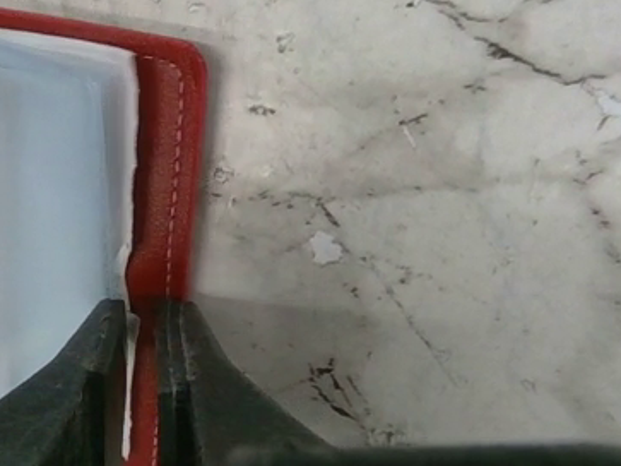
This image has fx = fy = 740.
**Need depth of the spot at pixel column 401, row 184 from the camera. Use a full sentence.**
As far as I can tell, the spot at pixel column 401, row 184 is 12.8 centimetres from the camera.

**Estimate the distance from the camera to the spot at pixel column 298, row 117. Use a full sentence.**
As far as I can tell, the spot at pixel column 298, row 117 is 12.9 centimetres from the camera.

**What's the distance to the spot at pixel column 177, row 314 from the camera position? Use a full sentence.**
The depth at the spot at pixel column 177, row 314 is 13.1 centimetres.

**Tell me if the spot at pixel column 195, row 237 is beyond 20 centimetres from the camera.**
nope

